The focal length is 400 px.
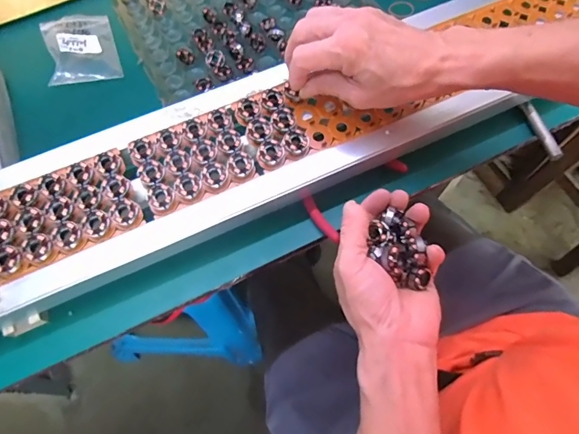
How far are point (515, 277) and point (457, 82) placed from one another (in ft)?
1.135

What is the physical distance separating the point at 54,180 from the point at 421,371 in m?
0.341

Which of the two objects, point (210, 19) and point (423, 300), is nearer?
point (423, 300)

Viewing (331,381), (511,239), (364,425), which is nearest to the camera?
(364,425)

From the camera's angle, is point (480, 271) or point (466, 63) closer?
point (466, 63)

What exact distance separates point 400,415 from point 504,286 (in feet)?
1.099

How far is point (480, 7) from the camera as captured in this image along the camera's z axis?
0.452 meters

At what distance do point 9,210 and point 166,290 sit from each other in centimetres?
15.3

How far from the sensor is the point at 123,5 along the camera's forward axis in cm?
53.3

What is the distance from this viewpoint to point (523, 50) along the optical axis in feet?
1.022

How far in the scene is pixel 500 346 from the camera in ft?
1.563

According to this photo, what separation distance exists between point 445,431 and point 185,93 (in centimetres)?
44.1

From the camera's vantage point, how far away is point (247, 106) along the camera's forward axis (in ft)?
1.247

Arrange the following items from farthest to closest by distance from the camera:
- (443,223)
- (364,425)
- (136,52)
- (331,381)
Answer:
(443,223), (331,381), (136,52), (364,425)

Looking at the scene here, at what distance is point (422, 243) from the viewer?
32.3cm

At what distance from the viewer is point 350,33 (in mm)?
313

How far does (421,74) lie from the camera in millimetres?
321

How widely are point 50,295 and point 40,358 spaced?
0.069 metres

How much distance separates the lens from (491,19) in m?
0.441

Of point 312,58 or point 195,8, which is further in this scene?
point 195,8

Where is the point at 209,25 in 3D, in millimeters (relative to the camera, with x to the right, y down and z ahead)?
(-108, -259, 520)

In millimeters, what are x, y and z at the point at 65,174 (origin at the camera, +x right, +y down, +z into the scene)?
(-201, -38, 343)

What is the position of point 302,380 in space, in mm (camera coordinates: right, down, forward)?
(17, 224, 557)
